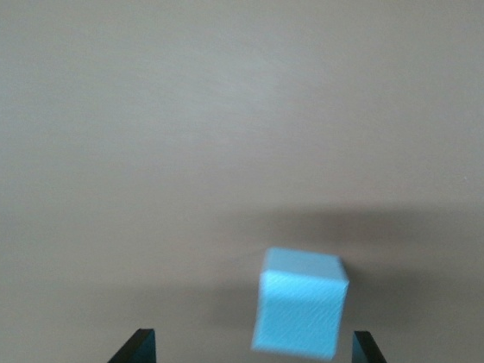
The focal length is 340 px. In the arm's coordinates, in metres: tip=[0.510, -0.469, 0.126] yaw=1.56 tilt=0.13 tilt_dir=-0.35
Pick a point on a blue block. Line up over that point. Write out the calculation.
Blue block: at (299, 302)
Going straight down, the gripper lands at: (265, 279)
Offset right in the picture ~ 0.024 m
Offset up in the picture ~ -0.016 m
Picture right, in the arm's axes = (cos(yaw), sin(yaw)) = (cos(1.56), sin(1.56)) = (0.011, 1.000)
Picture up, in the arm's axes = (-sin(yaw), cos(yaw)) = (-1.000, 0.011)
Move = offset right * picture right + offset up * picture up = 0.024 * (0.011, 1.000) + (-0.016) * (-1.000, 0.011) = (0.016, 0.024) m
Goal = tip + move = (0.510, -0.469) + (0.016, 0.024) = (0.526, -0.445) m
Length of the move = sqrt(0.016**2 + 0.024**2) = 0.029 m
Lined up before moving (within 0.02 m)? 0.029 >= 0.02, so no
